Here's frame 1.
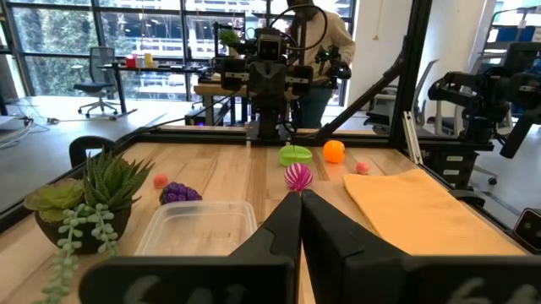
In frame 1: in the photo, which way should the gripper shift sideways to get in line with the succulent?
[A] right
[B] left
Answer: B
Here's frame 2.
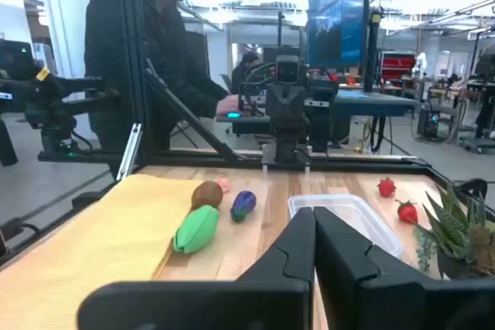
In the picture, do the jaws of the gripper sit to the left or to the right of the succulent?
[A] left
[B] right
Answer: A
